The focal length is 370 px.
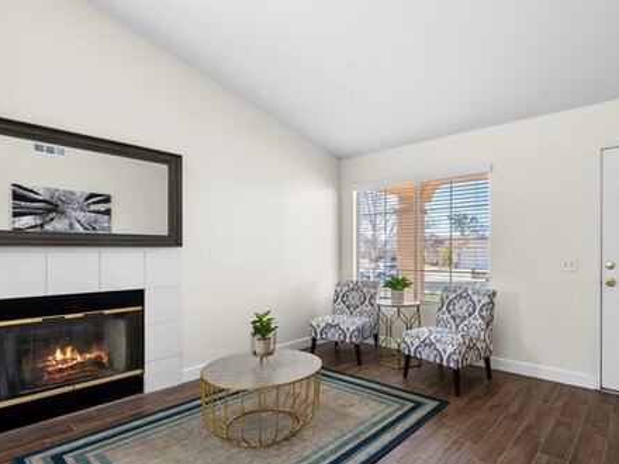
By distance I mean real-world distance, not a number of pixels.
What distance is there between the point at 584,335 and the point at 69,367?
167 inches

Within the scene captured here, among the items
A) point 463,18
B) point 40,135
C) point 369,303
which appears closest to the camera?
point 463,18

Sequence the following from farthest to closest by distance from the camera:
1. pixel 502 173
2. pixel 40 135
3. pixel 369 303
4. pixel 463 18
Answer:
pixel 369 303 > pixel 502 173 > pixel 40 135 > pixel 463 18

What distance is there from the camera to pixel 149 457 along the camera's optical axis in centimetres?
227

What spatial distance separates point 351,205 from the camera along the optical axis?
5004 mm

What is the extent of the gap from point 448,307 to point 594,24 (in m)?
2.50

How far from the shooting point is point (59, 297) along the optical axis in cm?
301

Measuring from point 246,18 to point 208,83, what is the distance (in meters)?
1.05

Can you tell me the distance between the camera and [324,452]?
7.15 feet

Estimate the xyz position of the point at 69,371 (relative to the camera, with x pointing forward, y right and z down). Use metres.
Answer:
(3.07, -1.81, 1.09)

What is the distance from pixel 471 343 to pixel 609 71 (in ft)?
7.81

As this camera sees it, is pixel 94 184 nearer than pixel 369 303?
Yes

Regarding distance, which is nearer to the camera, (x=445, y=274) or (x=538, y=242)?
(x=538, y=242)

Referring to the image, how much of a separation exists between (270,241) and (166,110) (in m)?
1.61

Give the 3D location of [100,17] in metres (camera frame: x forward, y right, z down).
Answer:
(3.33, -1.62, -1.69)

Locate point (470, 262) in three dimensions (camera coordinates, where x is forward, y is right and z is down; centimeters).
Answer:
(376, 173, 32)

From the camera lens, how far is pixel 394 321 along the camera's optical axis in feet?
14.2

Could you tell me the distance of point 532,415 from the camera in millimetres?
2475

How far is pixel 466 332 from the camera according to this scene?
330 centimetres

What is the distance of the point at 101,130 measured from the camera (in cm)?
327

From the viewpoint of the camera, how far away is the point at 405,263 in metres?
4.39

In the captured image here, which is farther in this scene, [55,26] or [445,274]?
[445,274]

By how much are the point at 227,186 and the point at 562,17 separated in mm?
3086
